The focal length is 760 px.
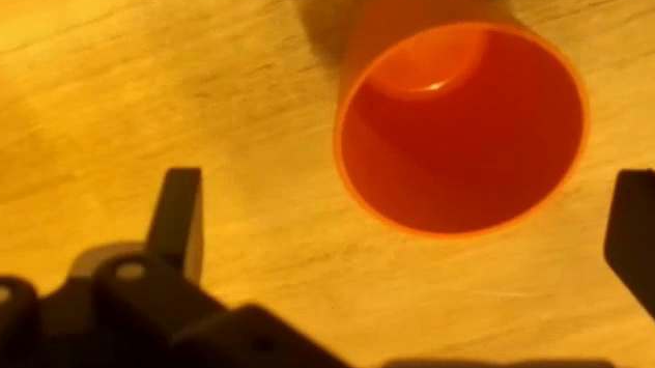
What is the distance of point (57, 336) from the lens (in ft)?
0.358

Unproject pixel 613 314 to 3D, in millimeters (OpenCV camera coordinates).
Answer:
(140, 63, 395)

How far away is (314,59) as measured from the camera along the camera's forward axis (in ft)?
1.021

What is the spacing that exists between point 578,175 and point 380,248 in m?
0.095

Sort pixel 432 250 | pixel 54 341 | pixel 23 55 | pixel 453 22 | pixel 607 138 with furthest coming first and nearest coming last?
1. pixel 432 250
2. pixel 607 138
3. pixel 23 55
4. pixel 453 22
5. pixel 54 341

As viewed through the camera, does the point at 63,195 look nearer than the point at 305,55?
No

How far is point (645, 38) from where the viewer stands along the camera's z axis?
31.3 cm

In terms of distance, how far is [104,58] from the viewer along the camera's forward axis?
306 mm

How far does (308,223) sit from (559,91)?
0.147 metres

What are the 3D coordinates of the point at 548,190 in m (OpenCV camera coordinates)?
(0.070, 0.001, 0.251)

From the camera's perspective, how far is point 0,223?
349mm

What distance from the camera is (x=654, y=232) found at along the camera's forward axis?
0.149m

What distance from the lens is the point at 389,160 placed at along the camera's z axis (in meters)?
0.281

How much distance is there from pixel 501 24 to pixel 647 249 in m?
0.090

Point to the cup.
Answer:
(463, 136)

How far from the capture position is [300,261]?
369mm

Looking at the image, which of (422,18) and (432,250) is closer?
(422,18)

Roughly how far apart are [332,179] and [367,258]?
0.159 ft
